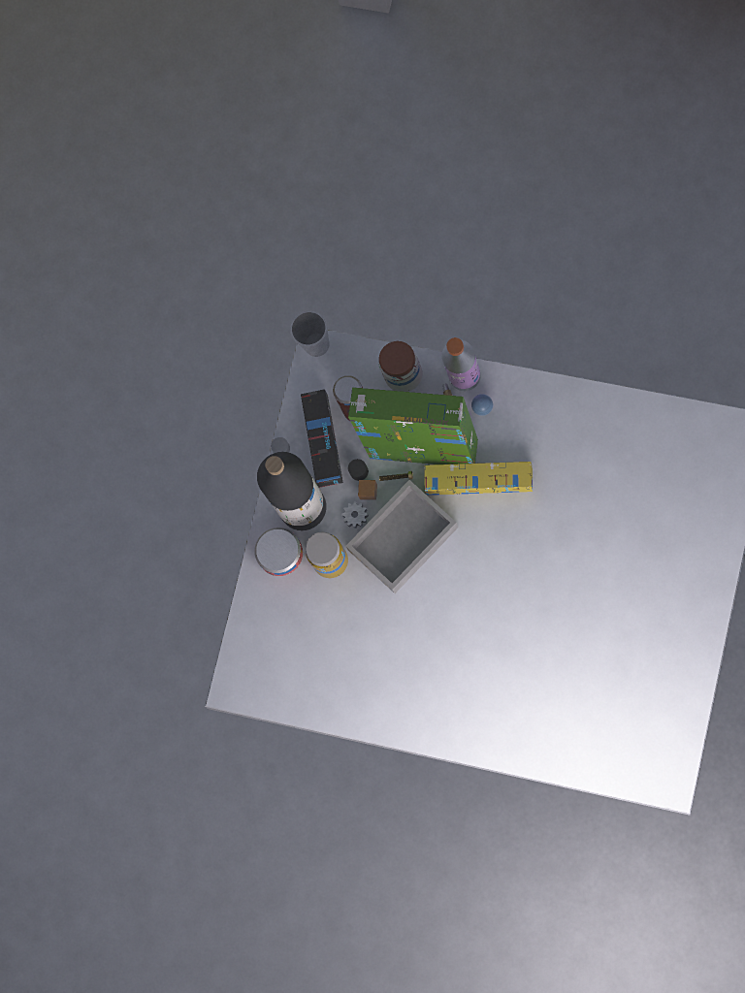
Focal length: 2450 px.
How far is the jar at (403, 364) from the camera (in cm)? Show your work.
Real size: about 6.8 cm
Endpoints: (383, 374), (417, 358)
Apparent size = sqrt((417 - 383)^2 + (374 - 358)^2) = 38 px
Distance from the camera = focal length * real size / apparent size = 2450 * 6.8 / 38 = 438.4 cm
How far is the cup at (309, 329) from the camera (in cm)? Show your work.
Real size: about 8.6 cm
Endpoints: (296, 316), (328, 348)
Apparent size = sqrt((328 - 296)^2 + (348 - 316)^2) = 45 px
Distance from the camera = focal length * real size / apparent size = 2450 * 8.6 / 45 = 468.2 cm
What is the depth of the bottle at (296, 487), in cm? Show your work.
Real size: about 8.5 cm
Endpoints: (271, 504), (312, 477)
Apparent size = sqrt((312 - 271)^2 + (504 - 477)^2) = 49 px
Distance from the camera = focal length * real size / apparent size = 2450 * 8.5 / 49 = 425.0 cm
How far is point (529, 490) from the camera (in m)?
4.442
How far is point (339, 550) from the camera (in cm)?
437.0
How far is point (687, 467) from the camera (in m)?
4.426
